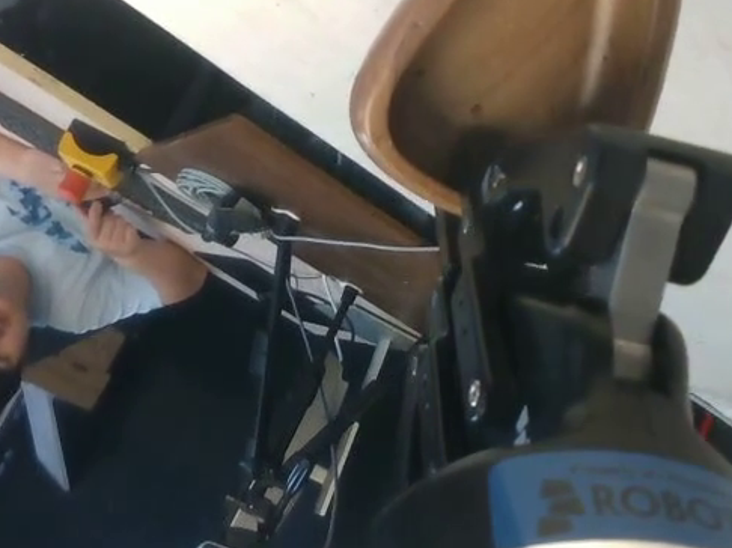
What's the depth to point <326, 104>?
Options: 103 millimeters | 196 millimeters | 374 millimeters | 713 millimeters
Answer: 713 millimeters
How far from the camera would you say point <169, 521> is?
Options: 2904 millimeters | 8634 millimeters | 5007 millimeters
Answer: 2904 millimeters
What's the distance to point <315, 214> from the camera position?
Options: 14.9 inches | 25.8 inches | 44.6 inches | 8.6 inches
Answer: 44.6 inches
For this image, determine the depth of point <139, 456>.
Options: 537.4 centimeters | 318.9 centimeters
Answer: 318.9 centimeters
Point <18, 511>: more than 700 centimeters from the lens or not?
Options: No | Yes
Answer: No
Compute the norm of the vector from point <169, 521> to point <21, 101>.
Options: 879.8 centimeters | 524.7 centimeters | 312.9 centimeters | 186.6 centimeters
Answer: 186.6 centimeters
